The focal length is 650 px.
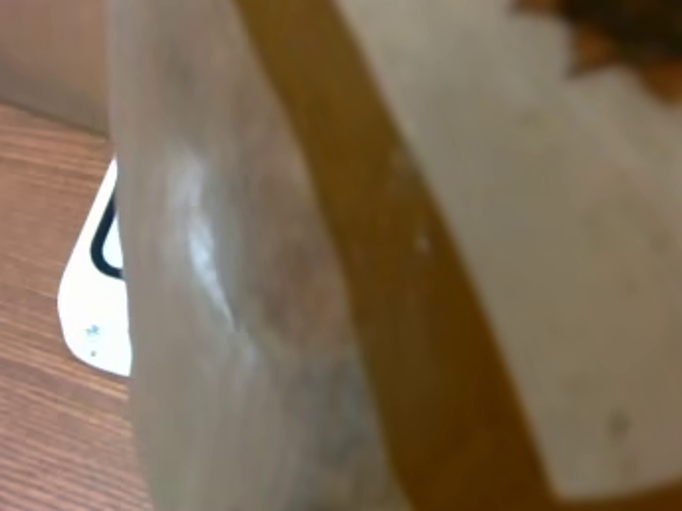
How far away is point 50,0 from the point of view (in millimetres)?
377

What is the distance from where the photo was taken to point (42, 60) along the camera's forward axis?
0.424 m

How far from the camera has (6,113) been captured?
18.30 inches

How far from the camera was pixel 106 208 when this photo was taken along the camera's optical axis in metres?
0.332

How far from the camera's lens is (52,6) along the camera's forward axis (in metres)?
0.380

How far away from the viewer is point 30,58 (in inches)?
16.78

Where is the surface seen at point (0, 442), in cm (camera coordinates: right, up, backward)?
(-17.7, -9.8, -33.8)

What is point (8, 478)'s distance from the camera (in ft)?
1.078

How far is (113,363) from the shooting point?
0.340m

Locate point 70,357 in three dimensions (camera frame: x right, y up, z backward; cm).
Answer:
(-15.2, -5.8, -36.7)

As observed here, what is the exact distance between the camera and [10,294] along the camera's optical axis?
38.6 centimetres
